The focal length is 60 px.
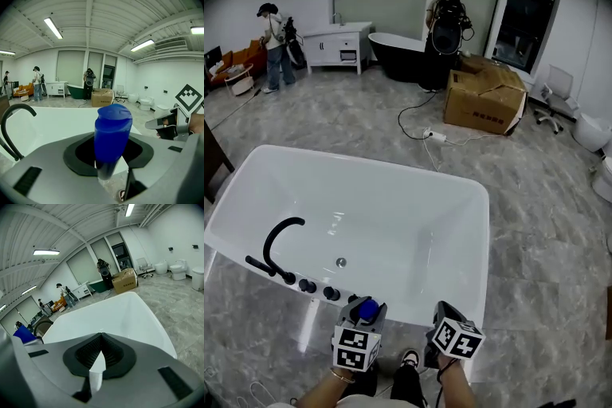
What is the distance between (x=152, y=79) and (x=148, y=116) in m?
1.982

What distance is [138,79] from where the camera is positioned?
3361mm

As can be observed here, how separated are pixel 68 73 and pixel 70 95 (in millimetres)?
1250

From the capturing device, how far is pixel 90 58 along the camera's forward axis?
9.761 ft

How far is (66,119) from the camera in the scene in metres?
0.684

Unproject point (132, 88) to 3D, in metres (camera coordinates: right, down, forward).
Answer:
(2.026, -0.949, 3.747)

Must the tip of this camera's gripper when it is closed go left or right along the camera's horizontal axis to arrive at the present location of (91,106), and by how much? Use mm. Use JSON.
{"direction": "left", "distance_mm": 412}

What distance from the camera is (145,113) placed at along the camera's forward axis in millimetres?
2081

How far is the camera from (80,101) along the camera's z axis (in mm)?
2536

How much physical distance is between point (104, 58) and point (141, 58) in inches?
84.93

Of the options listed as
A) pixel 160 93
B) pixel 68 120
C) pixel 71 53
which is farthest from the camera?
pixel 71 53

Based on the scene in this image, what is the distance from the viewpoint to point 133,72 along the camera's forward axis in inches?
136.11

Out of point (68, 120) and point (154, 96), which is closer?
point (68, 120)

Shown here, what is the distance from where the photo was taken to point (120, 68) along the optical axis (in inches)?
128.91

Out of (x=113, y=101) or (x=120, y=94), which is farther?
(x=120, y=94)

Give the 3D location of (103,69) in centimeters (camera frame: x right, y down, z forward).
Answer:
(8.2, -190.2, 334.1)

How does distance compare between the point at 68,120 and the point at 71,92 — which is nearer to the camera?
the point at 68,120

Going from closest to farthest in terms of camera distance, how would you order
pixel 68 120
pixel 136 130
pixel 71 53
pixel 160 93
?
pixel 136 130 → pixel 68 120 → pixel 160 93 → pixel 71 53

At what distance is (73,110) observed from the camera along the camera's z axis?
2.440 ft

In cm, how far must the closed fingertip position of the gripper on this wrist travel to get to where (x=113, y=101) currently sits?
224.6

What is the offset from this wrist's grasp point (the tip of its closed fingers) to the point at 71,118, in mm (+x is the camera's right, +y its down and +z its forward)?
(-410, 145, 607)

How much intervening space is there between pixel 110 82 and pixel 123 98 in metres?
1.371

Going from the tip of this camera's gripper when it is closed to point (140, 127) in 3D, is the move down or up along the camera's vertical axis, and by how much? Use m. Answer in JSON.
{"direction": "down", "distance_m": 0.589}

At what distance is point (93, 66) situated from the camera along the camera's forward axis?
3151 millimetres

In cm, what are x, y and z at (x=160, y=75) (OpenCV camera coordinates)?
(261.9, -122.5, 191.6)

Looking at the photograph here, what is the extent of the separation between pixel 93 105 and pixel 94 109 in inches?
53.05

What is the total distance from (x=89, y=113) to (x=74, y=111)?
0.191 m
